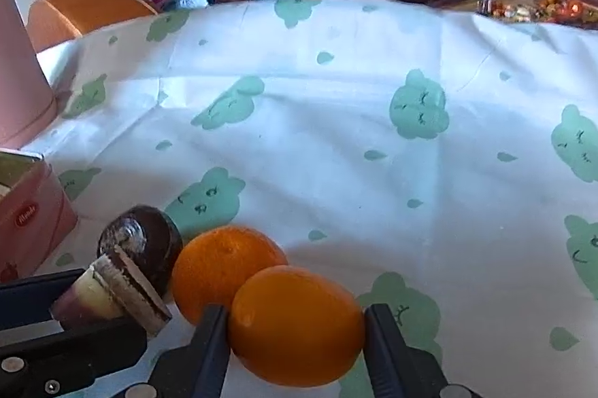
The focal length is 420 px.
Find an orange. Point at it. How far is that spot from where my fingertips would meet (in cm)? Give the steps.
Where the fingertips would meet: pixel (298, 322), depth ≈ 12.9 cm
Orange: pixel (294, 323), depth ≈ 10.7 cm
Forward = object depth - fingertip depth = 10.7 - 12.9 = -2.2 cm
Right of the fingertips ≈ -0.1 cm
Down from the fingertips ≈ -0.6 cm
Total distance = √(forward² + right² + down²) = √((-2.2)² + (-0.1)² + (-0.6)²) = 2.3 cm
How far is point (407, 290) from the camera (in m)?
0.174
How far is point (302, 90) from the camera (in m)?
0.318
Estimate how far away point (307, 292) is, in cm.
11.2
